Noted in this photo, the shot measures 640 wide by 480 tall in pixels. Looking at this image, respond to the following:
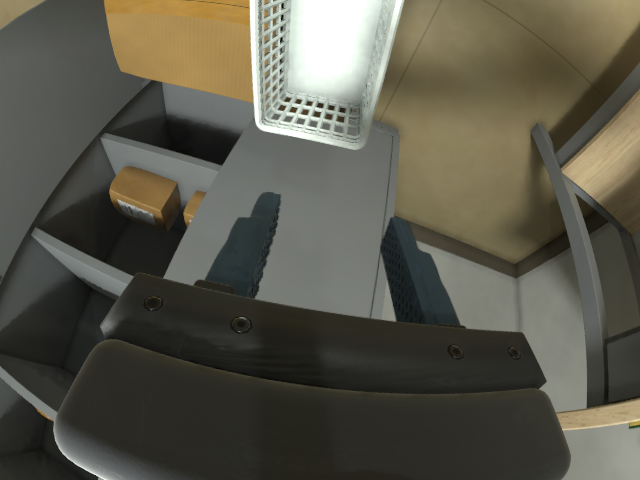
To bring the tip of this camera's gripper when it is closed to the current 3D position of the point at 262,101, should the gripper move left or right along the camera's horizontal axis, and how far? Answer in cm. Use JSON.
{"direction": "left", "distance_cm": 6.9}

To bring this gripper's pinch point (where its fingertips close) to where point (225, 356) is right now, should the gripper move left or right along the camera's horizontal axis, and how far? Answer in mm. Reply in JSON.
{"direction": "left", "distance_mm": 25}

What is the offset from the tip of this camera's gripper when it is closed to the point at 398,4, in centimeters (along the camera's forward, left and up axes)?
(1.7, -5.3, 17.1)

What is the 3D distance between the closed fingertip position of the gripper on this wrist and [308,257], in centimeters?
46.9

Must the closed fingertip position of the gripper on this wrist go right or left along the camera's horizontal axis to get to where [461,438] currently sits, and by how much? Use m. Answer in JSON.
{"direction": "right", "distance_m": 0.020}

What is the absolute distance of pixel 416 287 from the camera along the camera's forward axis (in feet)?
0.338

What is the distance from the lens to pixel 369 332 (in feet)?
0.210

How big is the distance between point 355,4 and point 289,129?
0.157m

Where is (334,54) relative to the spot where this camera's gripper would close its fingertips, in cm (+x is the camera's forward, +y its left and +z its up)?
(13.2, -0.9, 19.9)

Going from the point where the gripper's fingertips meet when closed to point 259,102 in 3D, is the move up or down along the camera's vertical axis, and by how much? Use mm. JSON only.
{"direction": "up", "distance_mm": 136}

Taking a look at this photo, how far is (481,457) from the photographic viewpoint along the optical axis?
0.039m

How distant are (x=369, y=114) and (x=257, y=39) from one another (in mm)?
130

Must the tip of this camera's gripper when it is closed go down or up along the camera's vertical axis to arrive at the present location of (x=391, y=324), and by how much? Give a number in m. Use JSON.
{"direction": "down", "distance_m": 0.030}

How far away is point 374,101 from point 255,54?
0.398 ft

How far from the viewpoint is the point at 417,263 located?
0.377 feet

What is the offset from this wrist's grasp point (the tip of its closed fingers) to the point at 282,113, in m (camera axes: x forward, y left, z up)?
(0.169, 0.051, 0.139)

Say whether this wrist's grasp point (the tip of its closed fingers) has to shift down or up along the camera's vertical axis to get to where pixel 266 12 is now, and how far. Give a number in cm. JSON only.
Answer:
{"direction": "up", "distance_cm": 24.2}

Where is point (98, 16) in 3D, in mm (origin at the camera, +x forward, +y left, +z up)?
(427, 551, 556)

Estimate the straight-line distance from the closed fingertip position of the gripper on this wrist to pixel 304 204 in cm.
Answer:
53.3

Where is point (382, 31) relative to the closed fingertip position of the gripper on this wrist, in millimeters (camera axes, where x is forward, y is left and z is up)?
(65, -50, 181)
